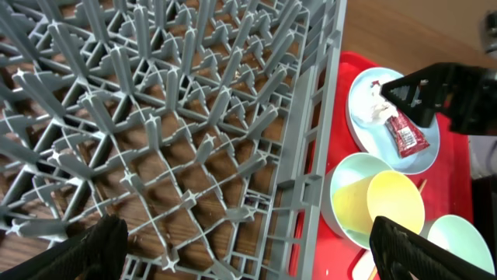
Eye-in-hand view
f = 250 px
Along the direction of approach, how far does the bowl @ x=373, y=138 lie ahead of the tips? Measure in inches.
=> 11.4 inches
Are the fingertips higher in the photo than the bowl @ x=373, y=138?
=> no
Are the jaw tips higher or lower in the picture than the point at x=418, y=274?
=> higher
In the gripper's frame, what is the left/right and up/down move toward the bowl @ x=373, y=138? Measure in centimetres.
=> right: 19.8 centimetres; down: 10.0 centimetres
